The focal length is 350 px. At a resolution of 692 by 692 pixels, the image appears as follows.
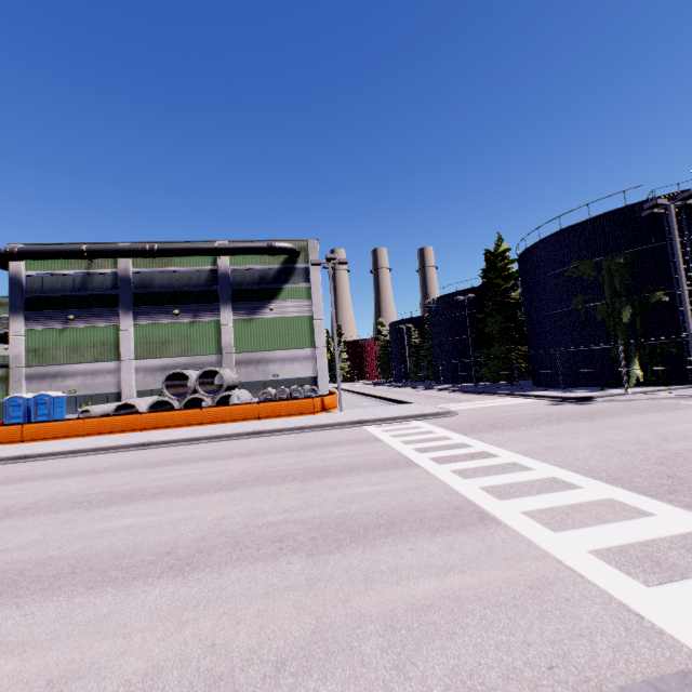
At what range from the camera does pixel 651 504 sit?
597 cm

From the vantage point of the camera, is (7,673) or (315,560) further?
(315,560)

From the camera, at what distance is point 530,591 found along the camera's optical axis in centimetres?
398

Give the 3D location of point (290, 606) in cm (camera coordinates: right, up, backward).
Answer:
(-66, -306, -407)

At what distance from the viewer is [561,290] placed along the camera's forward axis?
88.1 ft

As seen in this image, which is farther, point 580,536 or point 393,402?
point 393,402

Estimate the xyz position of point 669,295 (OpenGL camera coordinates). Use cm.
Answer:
(2046, 318, -2186)

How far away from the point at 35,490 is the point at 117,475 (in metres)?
2.01

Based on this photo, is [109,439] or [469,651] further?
[109,439]

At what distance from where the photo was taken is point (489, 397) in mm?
26344

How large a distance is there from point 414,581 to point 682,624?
103 inches

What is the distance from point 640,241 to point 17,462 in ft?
119

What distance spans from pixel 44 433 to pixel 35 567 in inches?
710

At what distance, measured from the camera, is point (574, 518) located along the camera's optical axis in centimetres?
568

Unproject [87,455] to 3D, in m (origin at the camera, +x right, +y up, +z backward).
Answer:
(-11.34, -4.80, -15.15)

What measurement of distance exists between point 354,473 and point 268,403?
42.3 ft

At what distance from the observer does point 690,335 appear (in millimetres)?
17328

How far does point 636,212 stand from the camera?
75.1 ft

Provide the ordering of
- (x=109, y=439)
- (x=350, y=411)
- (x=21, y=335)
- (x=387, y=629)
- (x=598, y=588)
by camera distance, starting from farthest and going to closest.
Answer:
(x=21, y=335)
(x=350, y=411)
(x=109, y=439)
(x=598, y=588)
(x=387, y=629)

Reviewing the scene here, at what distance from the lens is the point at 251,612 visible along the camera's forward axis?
4.01 metres

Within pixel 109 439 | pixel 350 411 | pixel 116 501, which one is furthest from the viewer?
pixel 350 411

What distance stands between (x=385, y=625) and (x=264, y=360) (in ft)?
91.5

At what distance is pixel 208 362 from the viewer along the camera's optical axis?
29.7 m
